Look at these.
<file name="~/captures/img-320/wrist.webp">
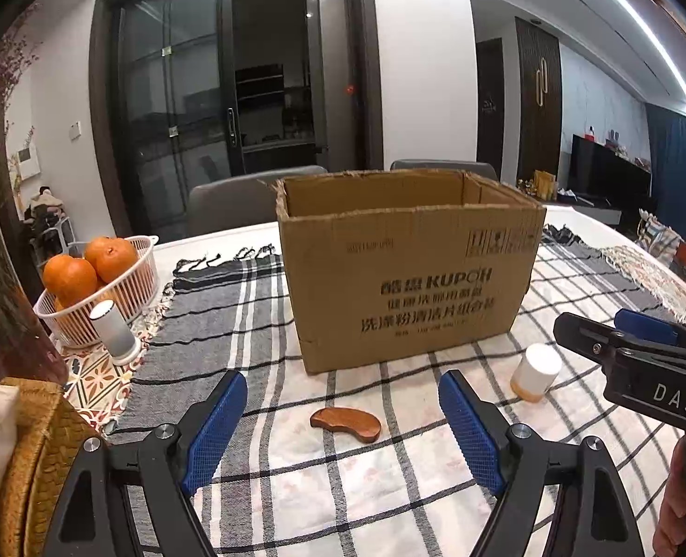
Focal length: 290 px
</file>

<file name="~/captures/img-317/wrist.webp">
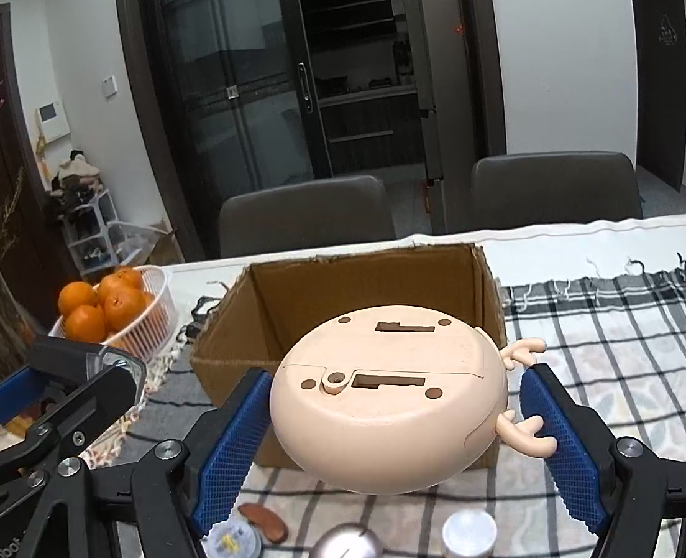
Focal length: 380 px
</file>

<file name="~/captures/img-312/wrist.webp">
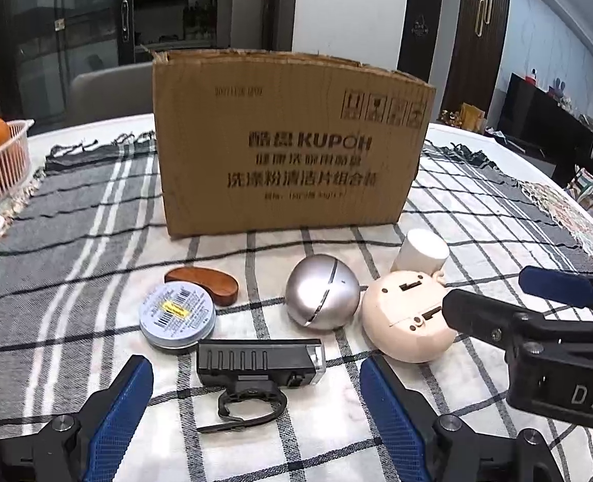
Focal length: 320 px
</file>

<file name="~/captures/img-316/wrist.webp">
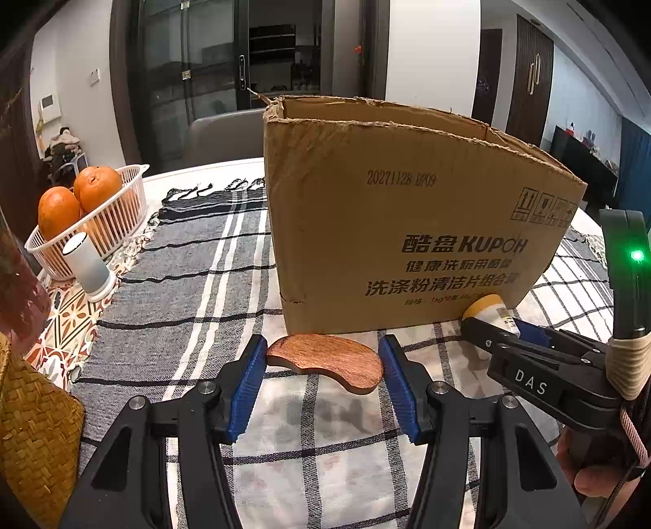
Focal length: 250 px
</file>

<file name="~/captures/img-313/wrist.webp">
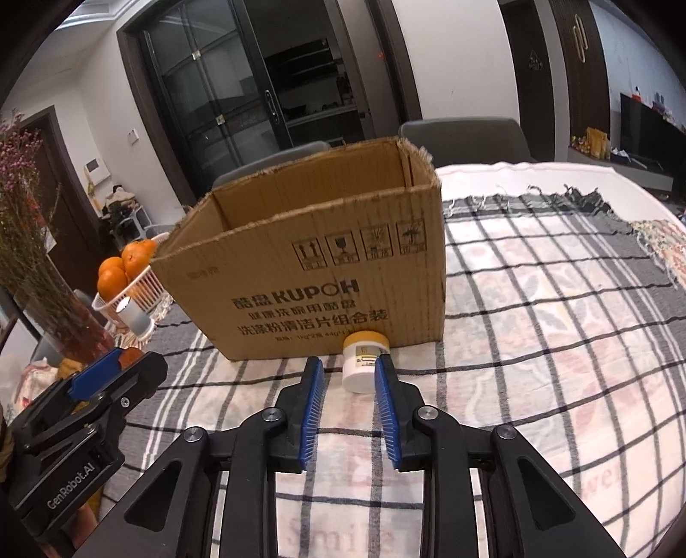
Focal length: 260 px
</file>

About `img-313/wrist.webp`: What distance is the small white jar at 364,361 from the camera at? ~0.195 m
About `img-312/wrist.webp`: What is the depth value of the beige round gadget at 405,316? ~0.187 m
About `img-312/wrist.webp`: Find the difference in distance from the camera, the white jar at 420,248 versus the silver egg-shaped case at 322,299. ~0.037 m
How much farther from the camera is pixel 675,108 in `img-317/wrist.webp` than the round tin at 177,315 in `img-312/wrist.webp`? 1.687 m
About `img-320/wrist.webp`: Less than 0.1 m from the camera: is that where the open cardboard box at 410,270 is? nope
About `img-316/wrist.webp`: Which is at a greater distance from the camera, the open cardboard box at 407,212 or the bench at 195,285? the bench
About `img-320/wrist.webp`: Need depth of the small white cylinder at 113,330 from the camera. ~0.251 m
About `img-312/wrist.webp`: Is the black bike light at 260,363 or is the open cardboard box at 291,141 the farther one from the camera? the open cardboard box
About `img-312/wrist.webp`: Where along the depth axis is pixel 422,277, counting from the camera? ~0.215 m
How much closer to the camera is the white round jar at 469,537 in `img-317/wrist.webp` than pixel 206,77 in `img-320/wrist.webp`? 0.872 m
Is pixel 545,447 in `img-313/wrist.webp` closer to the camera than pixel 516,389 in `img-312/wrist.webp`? nope
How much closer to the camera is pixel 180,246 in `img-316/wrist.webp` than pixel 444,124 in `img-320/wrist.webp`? 1.083 m
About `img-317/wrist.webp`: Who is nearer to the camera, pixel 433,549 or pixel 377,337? pixel 377,337
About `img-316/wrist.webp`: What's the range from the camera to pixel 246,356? ~0.097 m
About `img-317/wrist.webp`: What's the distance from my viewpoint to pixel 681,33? ~1.496 m
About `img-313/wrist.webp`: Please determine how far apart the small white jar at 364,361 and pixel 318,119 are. ~3.370 m
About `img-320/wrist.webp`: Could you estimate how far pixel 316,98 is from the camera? ~1.390 m
